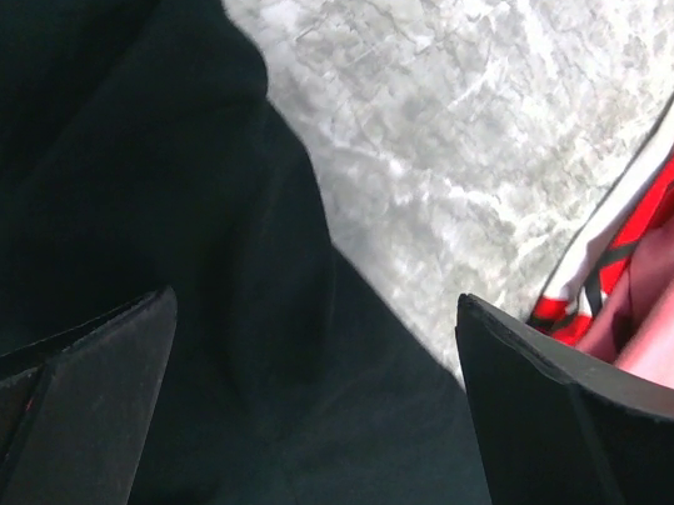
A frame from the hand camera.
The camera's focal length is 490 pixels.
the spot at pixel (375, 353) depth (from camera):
8.4 in
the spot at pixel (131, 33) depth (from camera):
5.1 in
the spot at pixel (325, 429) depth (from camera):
8.2 in
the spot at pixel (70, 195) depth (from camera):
5.3 in
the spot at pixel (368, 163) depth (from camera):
7.3 in
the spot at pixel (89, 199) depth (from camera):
5.4 in
